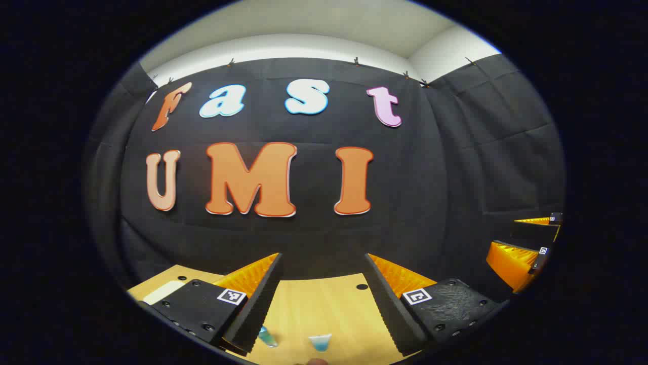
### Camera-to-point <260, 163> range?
0.390 m

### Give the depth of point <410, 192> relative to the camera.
0.508 m

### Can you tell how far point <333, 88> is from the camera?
0.450 m

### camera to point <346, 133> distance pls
0.450 m

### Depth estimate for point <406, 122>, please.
0.505 m

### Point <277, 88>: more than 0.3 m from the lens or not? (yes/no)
yes

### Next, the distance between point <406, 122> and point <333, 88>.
0.298 m

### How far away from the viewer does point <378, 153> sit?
0.480 m

